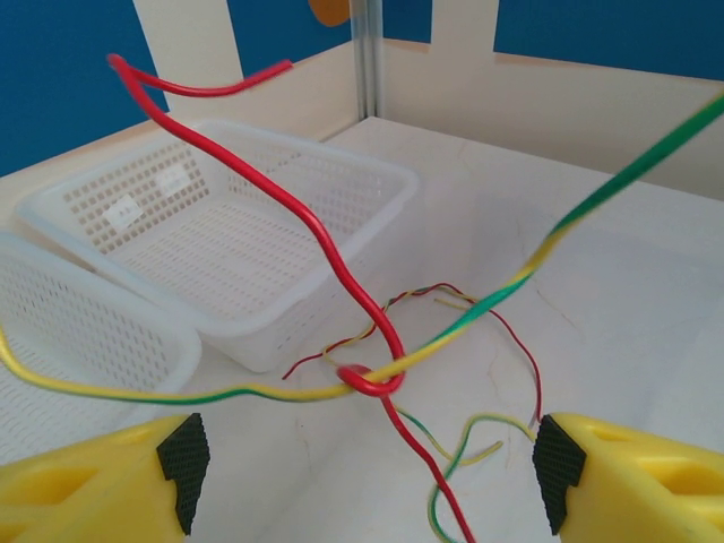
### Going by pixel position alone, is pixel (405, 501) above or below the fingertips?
below

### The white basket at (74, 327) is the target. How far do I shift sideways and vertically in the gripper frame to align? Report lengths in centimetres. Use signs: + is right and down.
-25.0, 13.5

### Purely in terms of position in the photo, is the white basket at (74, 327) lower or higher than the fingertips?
higher

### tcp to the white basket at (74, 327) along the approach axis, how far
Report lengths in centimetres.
24.7

